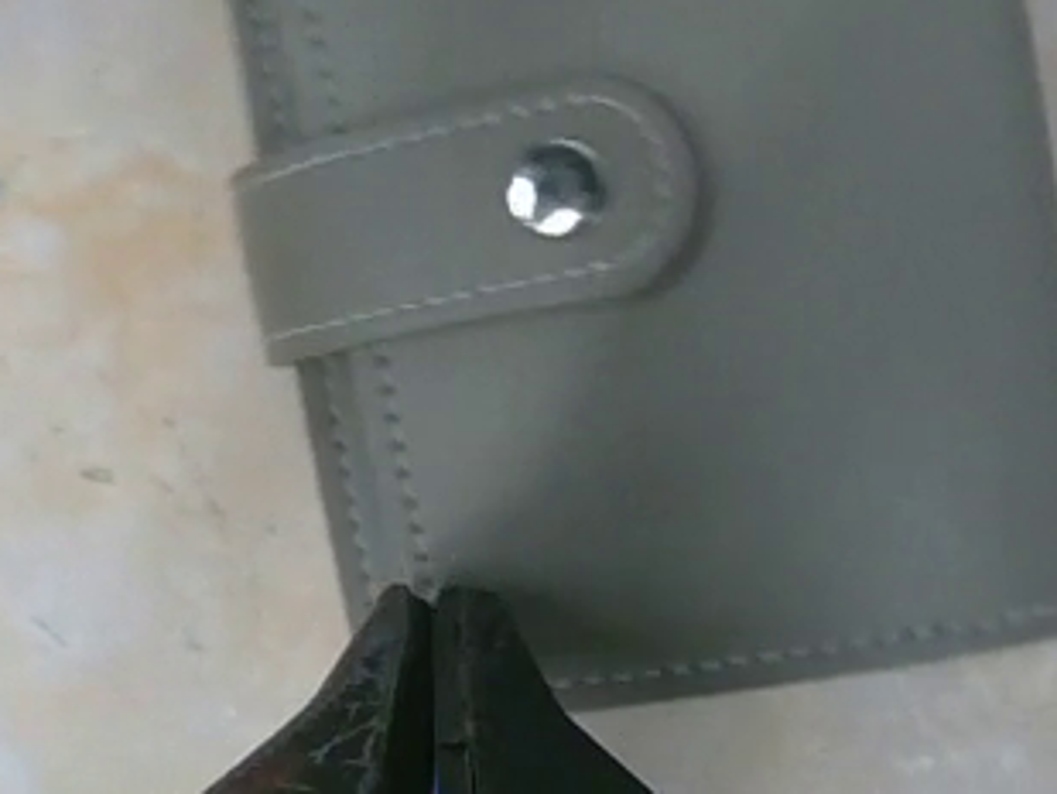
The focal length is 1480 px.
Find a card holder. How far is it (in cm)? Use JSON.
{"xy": [675, 172], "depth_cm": 15.2}
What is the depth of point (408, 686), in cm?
11.4
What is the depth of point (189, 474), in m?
0.17
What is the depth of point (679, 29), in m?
0.15
